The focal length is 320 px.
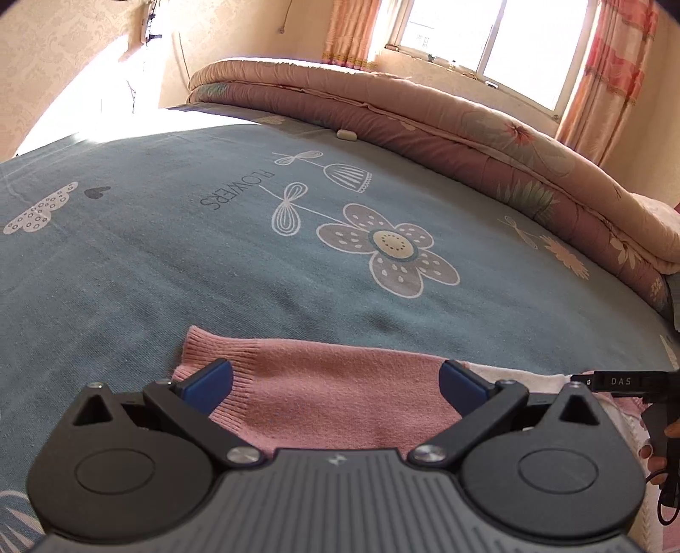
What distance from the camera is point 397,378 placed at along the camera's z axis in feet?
0.74

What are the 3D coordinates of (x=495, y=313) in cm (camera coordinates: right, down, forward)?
(18.1, 2.9, 33.0)

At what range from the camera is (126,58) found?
0.84 m

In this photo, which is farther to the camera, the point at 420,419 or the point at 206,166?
the point at 206,166

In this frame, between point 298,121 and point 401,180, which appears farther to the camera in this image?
point 298,121

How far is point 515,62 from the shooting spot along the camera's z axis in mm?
1593

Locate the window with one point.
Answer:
(488, 38)

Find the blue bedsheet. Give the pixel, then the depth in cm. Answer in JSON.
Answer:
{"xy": [212, 264], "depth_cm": 26.9}

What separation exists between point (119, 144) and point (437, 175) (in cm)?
69.5

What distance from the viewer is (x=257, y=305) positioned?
248mm

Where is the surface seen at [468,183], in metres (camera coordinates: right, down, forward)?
(0.326, -0.257, 0.703)

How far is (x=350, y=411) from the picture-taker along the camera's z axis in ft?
0.64

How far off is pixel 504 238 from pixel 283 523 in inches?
22.65

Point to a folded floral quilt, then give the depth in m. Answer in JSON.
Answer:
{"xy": [446, 127], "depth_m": 0.681}

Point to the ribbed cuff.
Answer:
[212, 353]

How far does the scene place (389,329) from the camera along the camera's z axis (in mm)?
269

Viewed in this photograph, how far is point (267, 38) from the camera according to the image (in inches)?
63.10

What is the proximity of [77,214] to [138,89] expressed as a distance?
4.058ft

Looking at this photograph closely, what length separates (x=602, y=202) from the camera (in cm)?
59.0

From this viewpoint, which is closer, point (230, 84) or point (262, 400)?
point (262, 400)

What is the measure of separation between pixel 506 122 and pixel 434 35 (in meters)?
1.83
